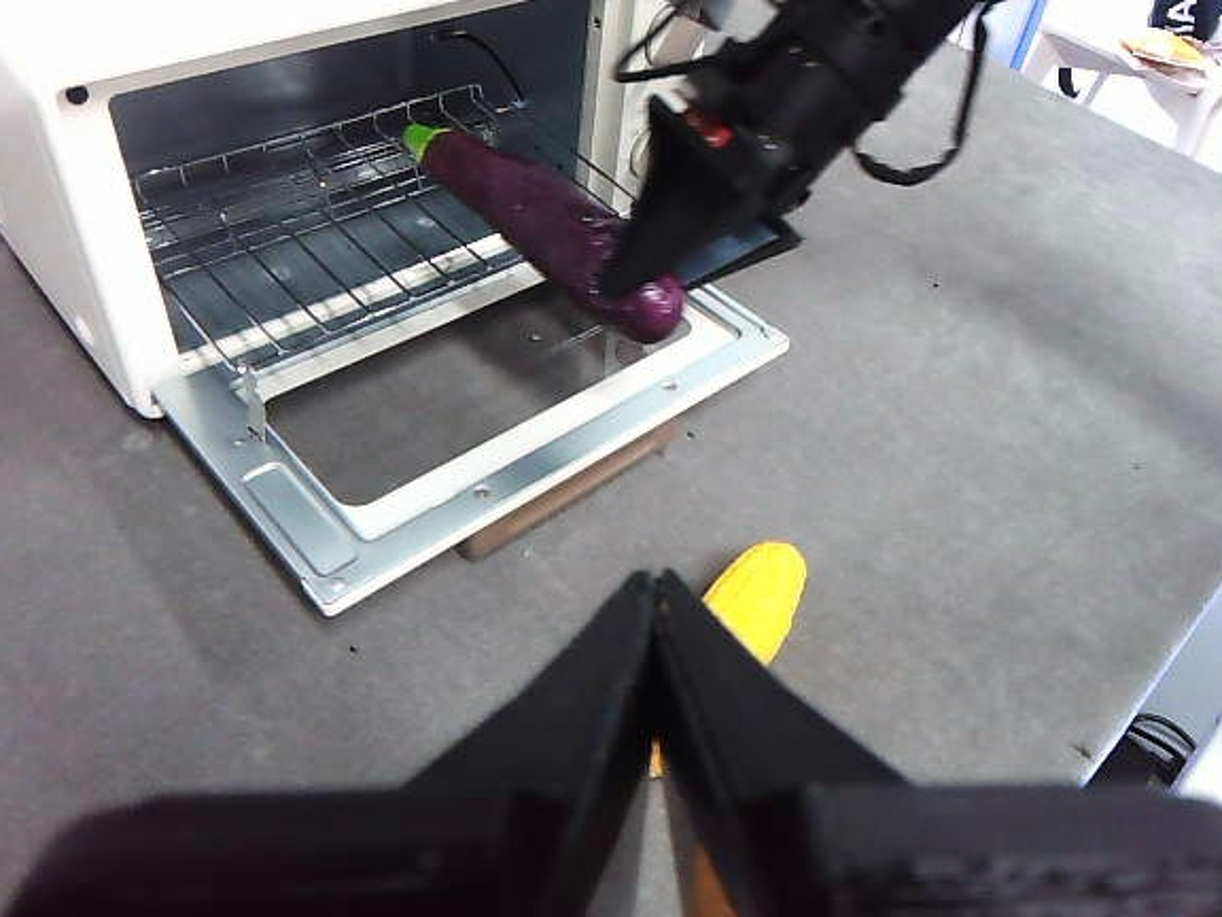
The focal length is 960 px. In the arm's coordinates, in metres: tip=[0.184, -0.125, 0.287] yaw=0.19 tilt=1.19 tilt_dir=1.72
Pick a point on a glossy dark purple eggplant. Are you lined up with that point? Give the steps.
Glossy dark purple eggplant: at (548, 219)
Where the gripper would land if lowered vertically: below the picture
Error right in the picture ≈ -0.035 m
Error up in the picture ≈ 0.316 m
Picture right, in the arm's axes = (cos(yaw), sin(yaw)) = (cos(0.19), sin(0.19)) = (0.982, 0.189)
Picture up, in the arm's axes = (-sin(yaw), cos(yaw)) = (-0.189, 0.982)
Move = error right × picture right + error up × picture up = -0.035 × (0.982, 0.189) + 0.316 × (-0.189, 0.982) = (-0.094, 0.304) m
Target = tip + move = (0.184, -0.125) + (-0.094, 0.304) = (0.090, 0.179) m
Length of the move = √((-0.094)² + 0.304²) = 0.318 m
Lined up (within 0.02 m)? 0.318 ≥ 0.02, so no
